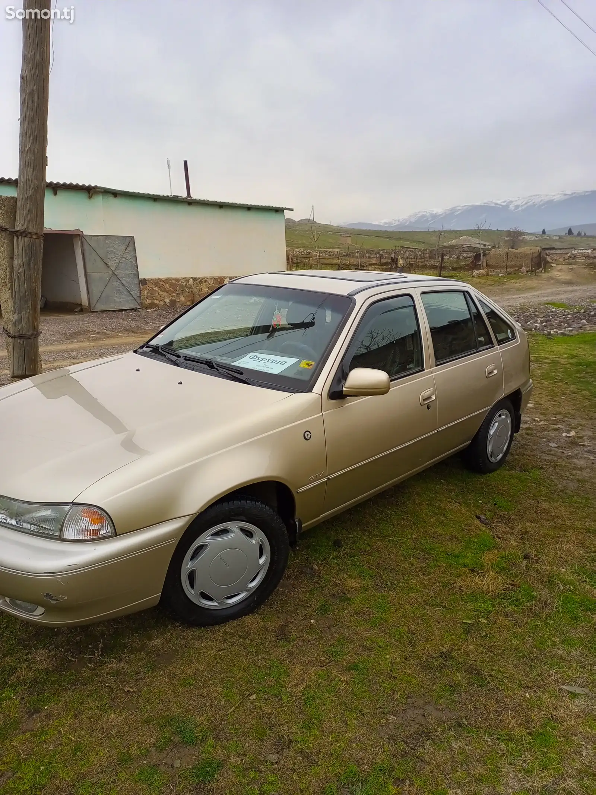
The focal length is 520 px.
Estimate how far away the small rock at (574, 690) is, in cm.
228.5
